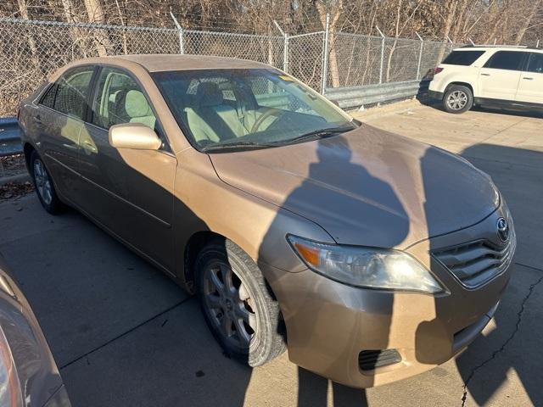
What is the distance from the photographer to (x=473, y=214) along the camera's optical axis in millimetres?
2191

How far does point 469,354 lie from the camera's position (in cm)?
255

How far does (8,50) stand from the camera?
22.3ft

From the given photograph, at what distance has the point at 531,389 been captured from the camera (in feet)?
7.57

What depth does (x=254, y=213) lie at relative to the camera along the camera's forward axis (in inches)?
83.4

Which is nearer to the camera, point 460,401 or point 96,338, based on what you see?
point 460,401

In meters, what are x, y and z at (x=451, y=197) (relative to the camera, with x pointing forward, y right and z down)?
(2.29, 0.98, -0.03)

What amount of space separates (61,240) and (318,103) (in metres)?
2.72

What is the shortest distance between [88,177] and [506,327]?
10.8 feet

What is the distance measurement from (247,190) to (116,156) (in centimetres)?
129

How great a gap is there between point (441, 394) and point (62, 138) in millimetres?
3514

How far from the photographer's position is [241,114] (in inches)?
123

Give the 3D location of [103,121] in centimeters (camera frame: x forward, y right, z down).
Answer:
(328, -130, -64)

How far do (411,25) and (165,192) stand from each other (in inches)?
620

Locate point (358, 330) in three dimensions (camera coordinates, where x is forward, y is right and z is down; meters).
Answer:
(1.86, 0.38, 0.56)

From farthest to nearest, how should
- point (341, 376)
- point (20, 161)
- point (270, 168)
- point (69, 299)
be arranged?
point (20, 161), point (69, 299), point (270, 168), point (341, 376)

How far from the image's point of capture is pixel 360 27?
1422cm

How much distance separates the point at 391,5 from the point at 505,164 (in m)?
9.78

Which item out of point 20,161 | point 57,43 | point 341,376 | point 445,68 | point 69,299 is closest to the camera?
point 341,376

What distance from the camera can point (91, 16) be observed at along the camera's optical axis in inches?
339

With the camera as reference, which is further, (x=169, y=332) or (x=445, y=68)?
(x=445, y=68)

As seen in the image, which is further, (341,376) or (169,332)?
(169,332)

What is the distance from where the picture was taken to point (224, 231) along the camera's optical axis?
2.22m
